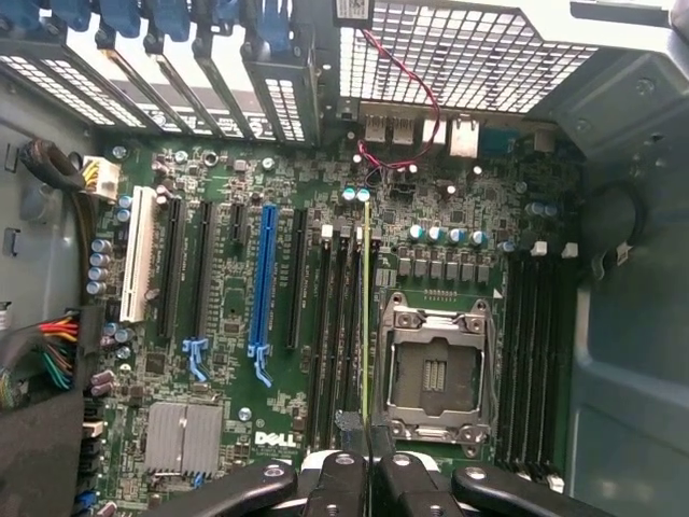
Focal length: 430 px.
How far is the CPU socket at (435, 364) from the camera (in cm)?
28.0
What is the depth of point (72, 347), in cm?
25.5
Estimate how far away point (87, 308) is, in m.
0.261
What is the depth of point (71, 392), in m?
0.245
